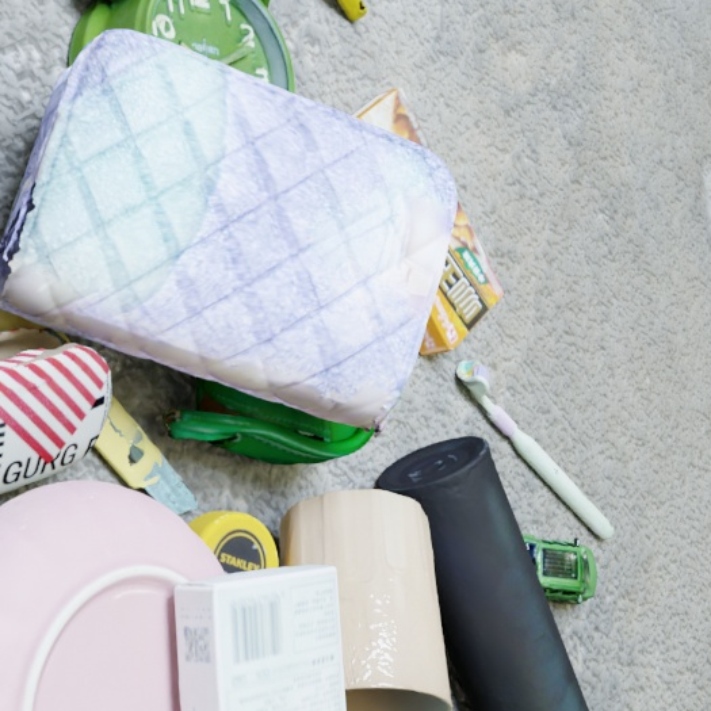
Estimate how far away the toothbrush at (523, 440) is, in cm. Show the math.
Edge pixels: (460, 362), (605, 540)
Real size parallel to the image plane: about 15.5 cm
Size in the image = sqrt((605 - 460)^2 + (540 - 362)^2) = 230 px
Focal length: about 1240 px
Distance = focal length * real size / size in the image = 1240 * 15.5 / 230 = 83.6 cm
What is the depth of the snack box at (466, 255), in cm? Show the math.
Edge pixels: (392, 89), (459, 344)
Real size parallel to the image plane: about 16.5 cm
Size in the image = sqrt((459 - 392)^2 + (344 - 89)^2) = 264 px
Distance = focal length * real size / size in the image = 1240 * 16.5 / 264 = 77.5 cm
